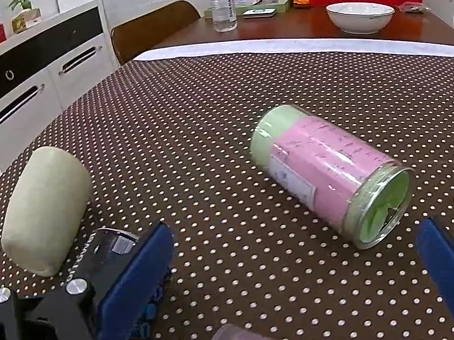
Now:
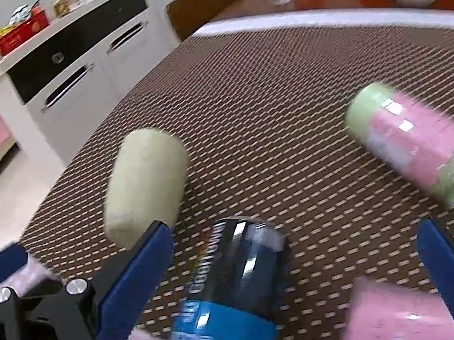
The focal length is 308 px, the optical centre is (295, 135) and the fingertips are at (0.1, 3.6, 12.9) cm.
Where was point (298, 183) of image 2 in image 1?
[197, 214]
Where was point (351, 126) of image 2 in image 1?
[254, 152]
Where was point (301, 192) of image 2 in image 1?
[197, 224]
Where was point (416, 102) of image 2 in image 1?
[328, 126]
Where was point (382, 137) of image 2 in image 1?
[284, 164]
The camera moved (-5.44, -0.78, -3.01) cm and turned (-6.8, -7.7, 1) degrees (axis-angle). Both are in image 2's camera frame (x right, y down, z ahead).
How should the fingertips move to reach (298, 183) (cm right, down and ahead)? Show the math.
Match in image 1: (197, 214)
Lens distortion: too large to triangulate
Depth by eye ≈ 30.8 cm
Right of the camera = (x − centre x) × depth ÷ focal length = (298 − 295) × 30.8 ÷ 308 = 0.3 cm
Down from the camera = (y − centre y) × depth ÷ focal length = (183 − 135) × 30.8 ÷ 308 = 4.8 cm
From the fingertips = (right, down, depth) − fingertips = (0.3, 4.8, 30.8) − (0.1, 3.6, 12.9) = (0.2, 1.2, 17.9) cm
Would the fingertips close on that exact spot? no
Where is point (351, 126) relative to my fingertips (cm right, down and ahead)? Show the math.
Match in image 1: (254, 152)
Lens distortion: small
With the camera's turn undone = (254, 152) rotated by (6.8, 7.7, -1) degrees = (296, 116)
Shift in x = 296 − 351 = -55 px
Pixels from centre = 296 − 295 = 1 px
Depth = (focal length × move right − pixels from centre × move ahead) ÷ shift = (308 × (-5.44) − 1 × (-3.01)) ÷ (-55) = (-1675.52 − (-3.01)) ÷ (-55) = -1672.51 ÷ (-55) = 30.4 cm
Right of the camera = (x − centre x) × depth ÷ focal length = (351 − 295) × 30.4 ÷ 308 = 5.5 cm
Down from the camera = (y − centre y) × depth ÷ focal length = (126 − 135) × 30.4 ÷ 308 = -0.9 cm
From the fingertips = (right, down, depth) − fingertips = (5.5, -0.9, 30.4) − (0.1, 3.6, 12.9) = (5.4, -4.5, 17.5) cm
Would the fingertips close on that exact spot? no
